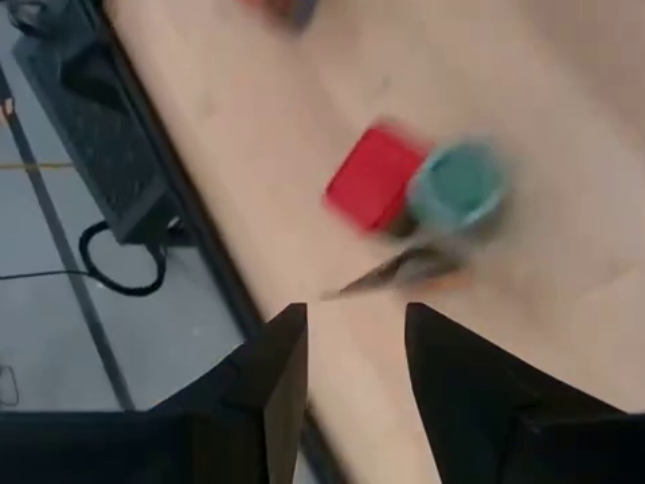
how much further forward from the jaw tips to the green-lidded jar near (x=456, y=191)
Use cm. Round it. Around 13 cm forward.
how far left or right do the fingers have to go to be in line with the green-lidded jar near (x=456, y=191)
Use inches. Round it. Approximately 2 in to the right.
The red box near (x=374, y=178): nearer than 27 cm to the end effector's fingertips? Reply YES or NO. YES
